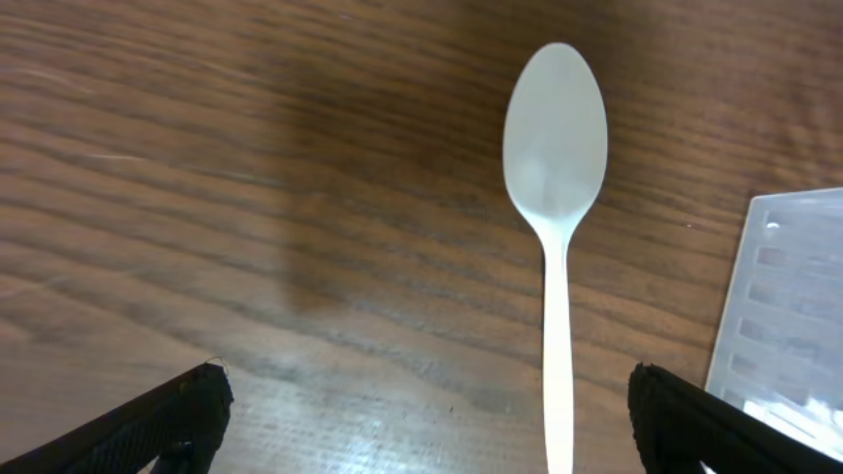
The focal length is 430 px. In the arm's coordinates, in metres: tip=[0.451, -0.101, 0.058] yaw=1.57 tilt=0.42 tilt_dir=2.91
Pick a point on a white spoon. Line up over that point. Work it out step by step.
White spoon: at (555, 132)
Spot straight below the gripper: (403, 318)
Offset right in the picture ≈ 0.050 m
Offset up in the picture ≈ 0.068 m
Picture right, in the arm's axes = (cos(yaw), sin(yaw)) = (cos(1.57), sin(1.57)) = (0.001, 1.000)
Picture up, in the arm's axes = (-sin(yaw), cos(yaw)) = (-1.000, 0.001)
Move = offset right · picture right + offset up · picture up = 0.050 · (0.001, 1.000) + 0.068 · (-1.000, 0.001) = (-0.068, 0.050) m
Target = tip + move = (0.451, -0.101) + (-0.068, 0.050) = (0.383, -0.051) m
Distance to move = √((-0.068)² + 0.050²) = 0.084 m
Lined up to begin with (within 0.02 m)? 0.084 ≥ 0.02, so no
